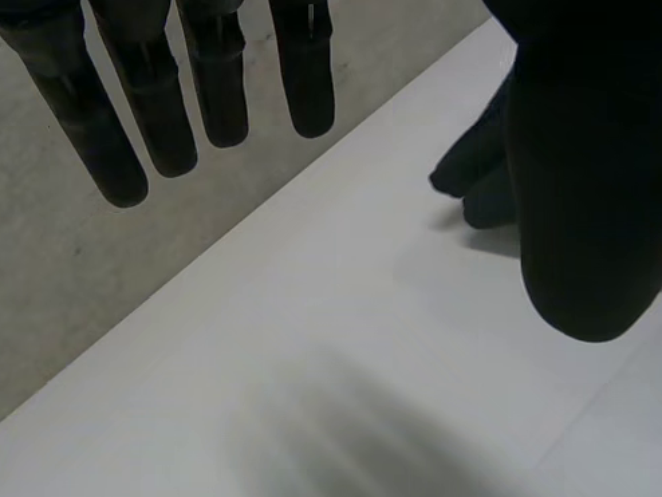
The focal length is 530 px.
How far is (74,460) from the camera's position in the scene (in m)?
0.416

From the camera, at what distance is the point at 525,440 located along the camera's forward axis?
0.227 meters

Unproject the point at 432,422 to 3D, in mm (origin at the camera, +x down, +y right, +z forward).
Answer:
(87, 50, 260)

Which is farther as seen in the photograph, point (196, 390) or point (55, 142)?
point (55, 142)

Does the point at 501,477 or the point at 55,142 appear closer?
the point at 501,477

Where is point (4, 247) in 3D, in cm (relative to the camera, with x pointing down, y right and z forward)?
(-0.2, -36.9, 57.6)

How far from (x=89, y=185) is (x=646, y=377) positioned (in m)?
0.585

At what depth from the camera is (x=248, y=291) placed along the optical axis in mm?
504

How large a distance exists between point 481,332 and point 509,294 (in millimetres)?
32

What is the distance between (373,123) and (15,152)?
1.453 feet

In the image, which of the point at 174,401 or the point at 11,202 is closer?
the point at 174,401

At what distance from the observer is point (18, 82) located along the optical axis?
56.2 cm

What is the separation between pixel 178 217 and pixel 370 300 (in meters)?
0.375

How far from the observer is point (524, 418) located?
0.236 meters

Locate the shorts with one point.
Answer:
(481, 177)

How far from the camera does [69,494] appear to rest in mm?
379

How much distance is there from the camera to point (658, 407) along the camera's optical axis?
0.209 metres

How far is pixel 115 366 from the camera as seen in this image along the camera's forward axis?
0.535 metres
